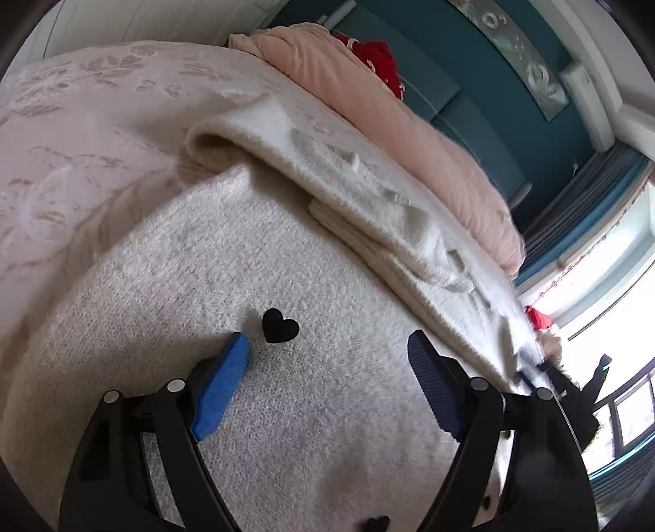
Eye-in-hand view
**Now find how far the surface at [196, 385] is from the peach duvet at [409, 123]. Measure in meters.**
About 0.834 m

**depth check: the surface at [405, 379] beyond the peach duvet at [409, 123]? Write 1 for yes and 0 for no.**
0

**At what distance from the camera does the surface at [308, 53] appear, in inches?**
About 21.5 in

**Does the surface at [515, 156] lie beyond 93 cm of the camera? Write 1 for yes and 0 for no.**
1

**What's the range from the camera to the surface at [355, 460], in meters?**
About 0.107 m

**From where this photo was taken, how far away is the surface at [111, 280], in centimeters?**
About 7.9 cm

